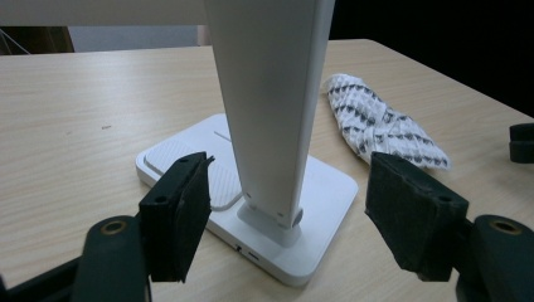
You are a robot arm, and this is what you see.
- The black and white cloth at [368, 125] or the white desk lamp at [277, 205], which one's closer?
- The white desk lamp is closest.
